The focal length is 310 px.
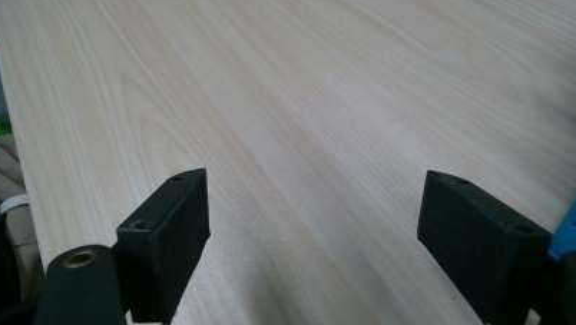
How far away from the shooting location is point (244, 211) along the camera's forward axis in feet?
0.461

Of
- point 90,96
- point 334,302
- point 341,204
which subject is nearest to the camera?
point 334,302

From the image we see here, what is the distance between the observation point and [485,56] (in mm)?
177

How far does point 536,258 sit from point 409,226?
6.8cm

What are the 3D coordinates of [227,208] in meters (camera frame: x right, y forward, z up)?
(-0.028, 0.142, -0.021)

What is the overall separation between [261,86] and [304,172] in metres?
0.062

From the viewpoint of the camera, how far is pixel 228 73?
0.615 feet

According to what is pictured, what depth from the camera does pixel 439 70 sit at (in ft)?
0.574

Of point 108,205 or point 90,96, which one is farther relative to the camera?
point 90,96

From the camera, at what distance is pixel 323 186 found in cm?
14.4

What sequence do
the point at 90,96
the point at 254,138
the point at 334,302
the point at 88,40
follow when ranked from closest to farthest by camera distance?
1. the point at 334,302
2. the point at 254,138
3. the point at 90,96
4. the point at 88,40

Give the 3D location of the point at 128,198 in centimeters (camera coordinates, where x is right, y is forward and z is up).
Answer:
(-7.7, 14.8, -1.7)

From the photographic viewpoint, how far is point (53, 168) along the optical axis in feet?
0.528

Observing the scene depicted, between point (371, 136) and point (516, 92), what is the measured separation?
81 mm

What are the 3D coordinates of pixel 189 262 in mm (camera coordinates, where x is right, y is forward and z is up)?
(-26, 82, -27)

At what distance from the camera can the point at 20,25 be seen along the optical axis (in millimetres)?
232

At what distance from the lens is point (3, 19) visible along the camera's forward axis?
23.7cm

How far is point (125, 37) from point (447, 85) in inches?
8.23

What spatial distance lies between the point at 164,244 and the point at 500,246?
71 millimetres

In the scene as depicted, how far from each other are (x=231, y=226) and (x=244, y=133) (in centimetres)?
5.1

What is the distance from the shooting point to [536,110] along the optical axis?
0.156 m

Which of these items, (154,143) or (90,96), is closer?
(154,143)

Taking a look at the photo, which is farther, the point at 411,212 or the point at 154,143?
the point at 154,143
